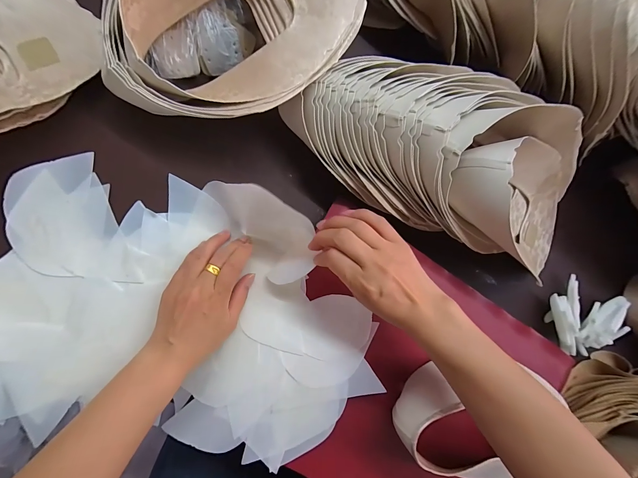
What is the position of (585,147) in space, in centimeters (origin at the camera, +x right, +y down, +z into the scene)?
(34.7, -12.0, 36.6)

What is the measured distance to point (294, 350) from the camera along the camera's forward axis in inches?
12.42

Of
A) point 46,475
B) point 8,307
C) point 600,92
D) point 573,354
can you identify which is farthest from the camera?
point 573,354

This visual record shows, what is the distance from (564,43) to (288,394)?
19.15 inches

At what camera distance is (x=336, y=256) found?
244 millimetres

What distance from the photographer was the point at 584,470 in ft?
0.676

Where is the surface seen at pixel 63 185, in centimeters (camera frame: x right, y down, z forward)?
(-27.1, -5.7, 29.8)

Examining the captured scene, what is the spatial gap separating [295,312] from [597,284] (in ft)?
1.449

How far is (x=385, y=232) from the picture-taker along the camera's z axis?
0.825 feet

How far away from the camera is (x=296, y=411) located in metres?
0.312

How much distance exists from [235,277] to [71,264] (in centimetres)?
17.7

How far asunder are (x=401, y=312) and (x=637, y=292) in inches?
17.92

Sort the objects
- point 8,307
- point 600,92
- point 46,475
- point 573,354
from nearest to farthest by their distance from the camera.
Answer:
point 46,475 → point 8,307 → point 600,92 → point 573,354

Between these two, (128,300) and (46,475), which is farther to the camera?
(128,300)

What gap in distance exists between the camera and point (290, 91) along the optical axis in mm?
276

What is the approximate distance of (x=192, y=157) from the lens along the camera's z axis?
1.071 ft

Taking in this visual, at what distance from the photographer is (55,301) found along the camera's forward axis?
293 mm

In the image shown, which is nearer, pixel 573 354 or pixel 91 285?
pixel 91 285

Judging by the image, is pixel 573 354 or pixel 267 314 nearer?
pixel 267 314

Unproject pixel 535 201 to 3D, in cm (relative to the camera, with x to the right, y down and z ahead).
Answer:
(29.5, -5.1, 38.2)

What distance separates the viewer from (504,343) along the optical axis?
1.215 ft

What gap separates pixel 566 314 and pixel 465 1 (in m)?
0.415

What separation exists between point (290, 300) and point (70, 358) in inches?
9.26
